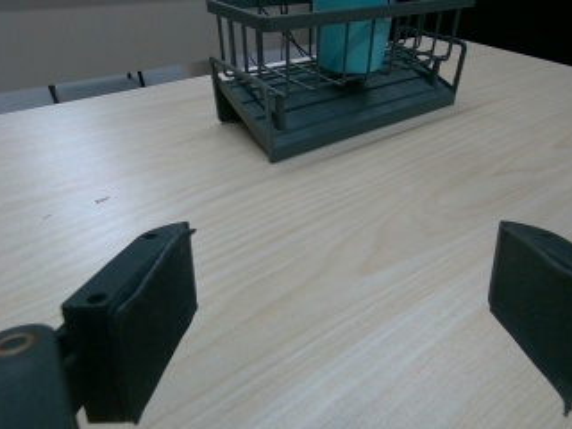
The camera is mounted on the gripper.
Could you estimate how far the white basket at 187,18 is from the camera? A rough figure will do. No white basket visible.
Does this frame include the basket? True or false? True.
